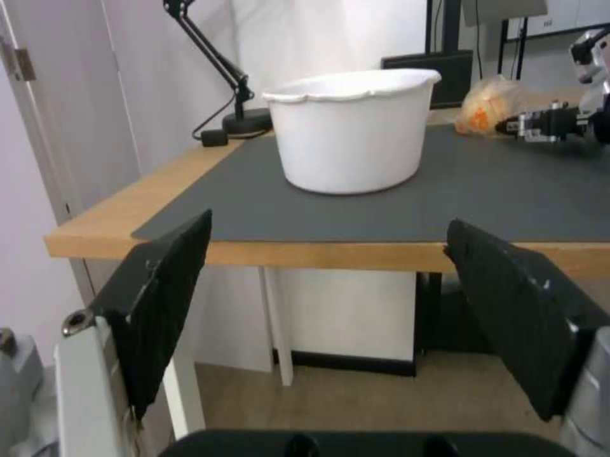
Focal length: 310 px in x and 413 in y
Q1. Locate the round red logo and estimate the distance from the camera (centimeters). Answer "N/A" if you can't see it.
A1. N/A

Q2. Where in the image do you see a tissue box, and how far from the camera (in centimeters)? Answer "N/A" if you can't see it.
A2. N/A

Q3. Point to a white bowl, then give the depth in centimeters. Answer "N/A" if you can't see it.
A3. (353, 139), 35.3 centimeters

